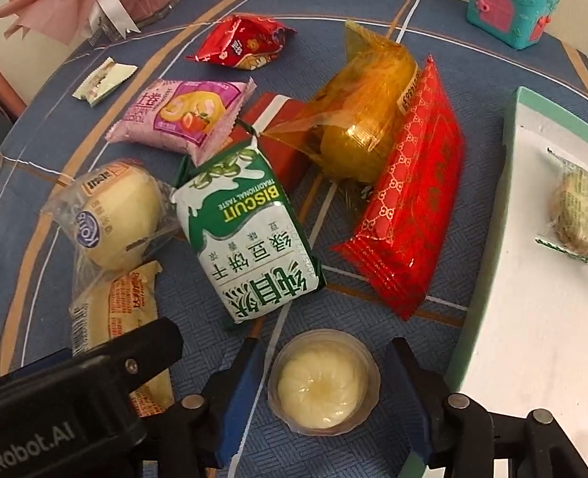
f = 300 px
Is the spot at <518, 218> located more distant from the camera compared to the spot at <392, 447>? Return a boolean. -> true
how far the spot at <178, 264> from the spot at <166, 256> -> 1.0 centimeters
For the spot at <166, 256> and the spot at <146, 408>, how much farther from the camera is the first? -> 5.7 centimeters
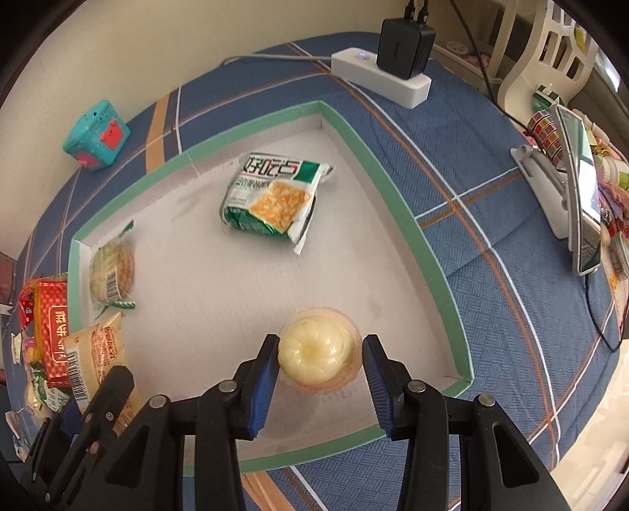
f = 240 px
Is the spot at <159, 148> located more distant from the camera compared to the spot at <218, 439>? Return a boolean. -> true
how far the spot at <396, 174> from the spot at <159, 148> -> 25.0 centimeters
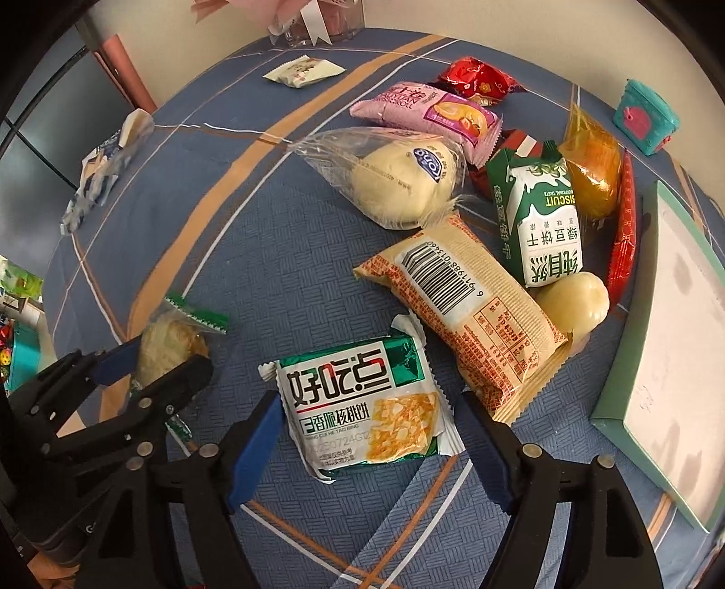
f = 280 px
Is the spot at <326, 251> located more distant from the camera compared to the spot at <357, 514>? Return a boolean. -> true
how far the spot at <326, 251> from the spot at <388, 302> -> 4.7 centimeters
